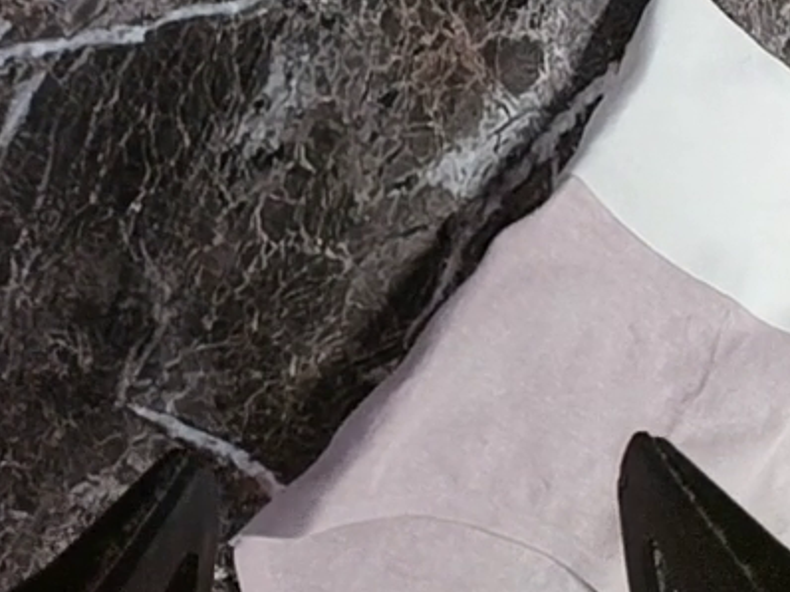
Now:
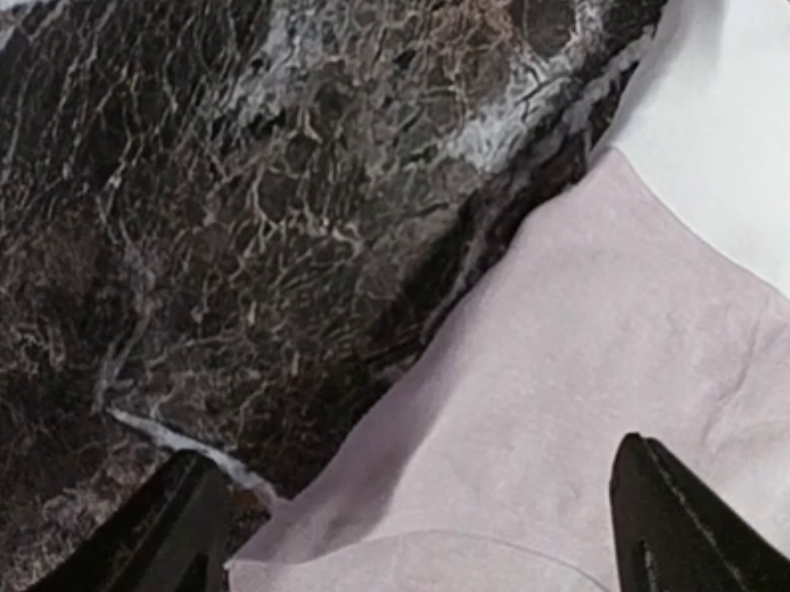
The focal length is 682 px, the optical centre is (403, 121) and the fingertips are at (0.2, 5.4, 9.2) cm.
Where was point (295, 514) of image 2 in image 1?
[290, 499]
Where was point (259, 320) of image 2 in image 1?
[261, 327]
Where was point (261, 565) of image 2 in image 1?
[262, 541]
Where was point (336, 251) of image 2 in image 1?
[328, 267]
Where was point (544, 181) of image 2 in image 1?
[515, 205]
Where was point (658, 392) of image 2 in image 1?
[622, 394]
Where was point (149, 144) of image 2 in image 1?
[165, 174]
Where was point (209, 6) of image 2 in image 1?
[216, 54]
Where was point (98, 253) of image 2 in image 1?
[121, 269]
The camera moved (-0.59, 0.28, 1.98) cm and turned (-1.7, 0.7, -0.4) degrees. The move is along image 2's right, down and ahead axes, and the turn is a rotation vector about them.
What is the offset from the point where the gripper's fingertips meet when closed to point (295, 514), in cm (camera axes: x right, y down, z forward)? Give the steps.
Same point in image 1: (290, 499)
Lens distortion: noticeable, but triangulation still works here
With the camera's turn undone = (290, 499) rotated by (1.7, -0.7, 0.4) degrees = (281, 473)
Disparity in y = 473 − 514 = -41 px
Pixels from centre = 473 − 121 = 352 px
Depth = (focal length × move down − pixels from centre × move ahead) / disparity = (682 × 0.28 − 352 × 1.98) / (-41) = (190.96 − 696.96) / (-41) = -506 / (-41) = 12.3 cm
Right of the camera ≈ -2.2 cm
Down from the camera ≈ 8.1 cm
From the fingertips = (right, down, depth) − fingertips = (-2.2, 8.1, 12.3) − (0.2, 5.4, 9.2) = (-2.4, 2.7, 3.1) cm
Between the fingers? no
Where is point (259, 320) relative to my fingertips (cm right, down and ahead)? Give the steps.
Same point in image 1: (261, 327)
Lens distortion: too large to triangulate
Depth by eye ≈ 12.7 cm
Right of the camera ≈ -2.8 cm
Down from the camera ≈ 3.9 cm
From the fingertips = (right, down, depth) − fingertips = (-2.8, 3.9, 12.7) − (0.2, 5.4, 9.2) = (-3.0, -1.5, 3.5) cm
Between the fingers? no
